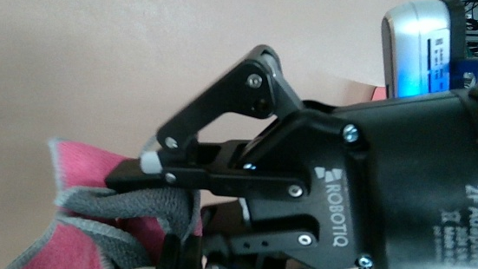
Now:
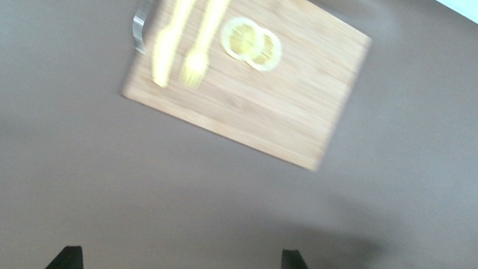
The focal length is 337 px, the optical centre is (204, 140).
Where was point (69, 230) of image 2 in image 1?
out of view
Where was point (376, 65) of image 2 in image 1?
out of view
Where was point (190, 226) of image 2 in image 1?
out of view
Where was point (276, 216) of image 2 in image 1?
[21, 17]
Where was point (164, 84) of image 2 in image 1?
out of view
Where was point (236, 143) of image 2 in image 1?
out of view
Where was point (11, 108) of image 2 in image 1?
out of view
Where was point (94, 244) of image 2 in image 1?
out of view
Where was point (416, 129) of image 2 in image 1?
out of view
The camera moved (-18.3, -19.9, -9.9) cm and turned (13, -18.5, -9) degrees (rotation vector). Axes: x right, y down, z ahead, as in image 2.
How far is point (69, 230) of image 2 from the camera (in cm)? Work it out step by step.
Match in image 1: out of view, so can't triangulate
Depth by eye: about 49.0 cm
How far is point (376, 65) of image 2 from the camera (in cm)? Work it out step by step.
Match in image 1: out of view, so can't triangulate
Depth by eye: about 57.3 cm
